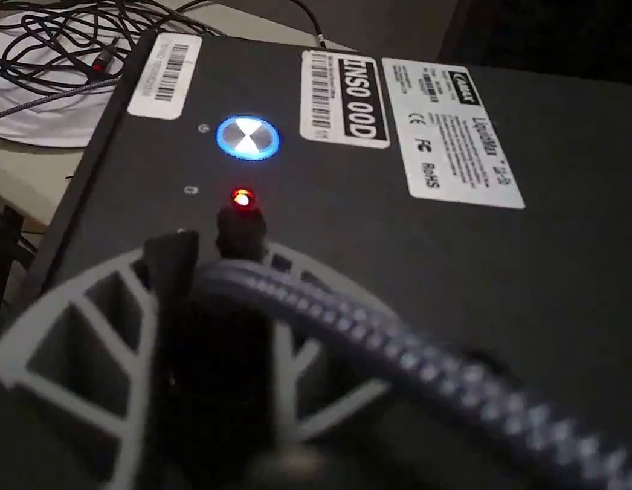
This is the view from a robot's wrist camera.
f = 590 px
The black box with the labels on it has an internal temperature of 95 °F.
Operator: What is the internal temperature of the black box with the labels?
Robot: The black box's internal temperature is 95 °F.
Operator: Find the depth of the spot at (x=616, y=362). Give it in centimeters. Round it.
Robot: Roughly 13 centimetres.
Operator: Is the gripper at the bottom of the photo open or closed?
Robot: The gripper looks closed, with its fingers together around a dark connector on the braided cable.
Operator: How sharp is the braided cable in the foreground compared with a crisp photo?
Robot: Blurry and out of focus.
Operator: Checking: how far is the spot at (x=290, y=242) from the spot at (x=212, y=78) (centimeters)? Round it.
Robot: Roughly 7 centimetres.
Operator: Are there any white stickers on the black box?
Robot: Yes, there are.
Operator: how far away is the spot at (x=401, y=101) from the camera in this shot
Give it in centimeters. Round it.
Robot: Roughly 19 centimetres.
